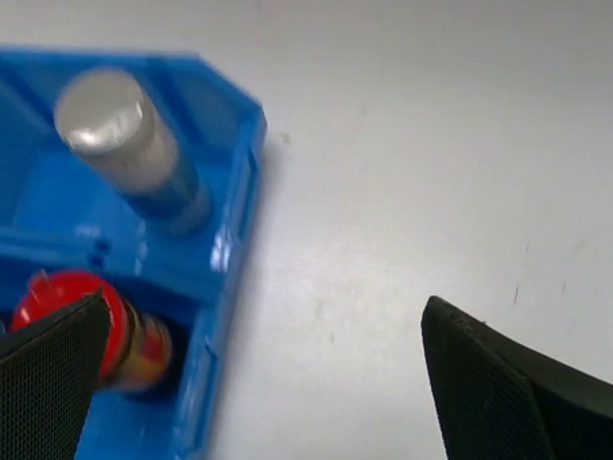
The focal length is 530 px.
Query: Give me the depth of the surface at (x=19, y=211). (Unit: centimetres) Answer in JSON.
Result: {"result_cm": 47.0}
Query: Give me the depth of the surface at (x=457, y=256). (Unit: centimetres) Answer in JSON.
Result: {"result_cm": 41.4}
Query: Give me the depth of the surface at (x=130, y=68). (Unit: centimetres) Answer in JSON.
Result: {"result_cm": 38.1}
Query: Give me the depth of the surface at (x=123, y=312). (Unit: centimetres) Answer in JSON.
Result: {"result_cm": 28.7}
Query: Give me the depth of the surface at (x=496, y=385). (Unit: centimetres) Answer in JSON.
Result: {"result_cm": 9.7}
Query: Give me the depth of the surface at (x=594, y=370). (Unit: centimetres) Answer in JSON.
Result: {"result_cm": 37.3}
